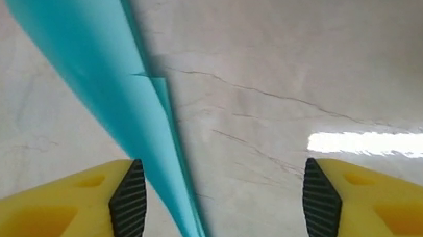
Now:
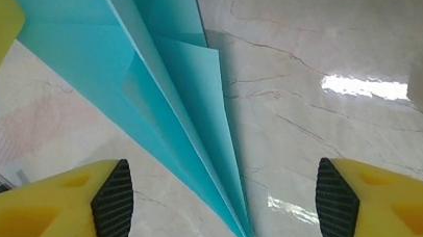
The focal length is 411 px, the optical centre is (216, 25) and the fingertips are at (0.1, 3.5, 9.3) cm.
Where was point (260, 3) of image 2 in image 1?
[187, 38]
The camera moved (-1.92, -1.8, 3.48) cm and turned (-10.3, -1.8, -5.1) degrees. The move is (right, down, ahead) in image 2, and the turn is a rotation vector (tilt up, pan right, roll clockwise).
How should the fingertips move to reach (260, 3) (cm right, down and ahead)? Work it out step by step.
Match in image 1: (187, 38)
Lens distortion: small
With the camera's turn undone = (187, 38) rotated by (10.3, 1.8, 5.1) degrees = (202, -38)
Shift in x = 202 − 260 = -58 px
Pixels from centre = 202 − 216 = -14 px
Depth = (focal length × move right − pixels from centre × move ahead) / shift = (411 × (-1.92) − (-14) × 3.48) / (-58) = (-789.12 − (-48.72)) / (-58) = -740.4 / (-58) = 12.8 cm
Right of the camera = (x − centre x) × depth / focal length = (260 − 216) × 12.8 / 411 = 1.4 cm
Down from the camera = (y − centre y) × depth / focal length = (3 − 25) × 12.8 / 411 = -0.7 cm
Offset = (right, down, depth) − fingertips = (1.4, -0.7, 12.8) − (0.1, 3.5, 9.3) = (1.3, -4.2, 3.5) cm
Between the fingers? no
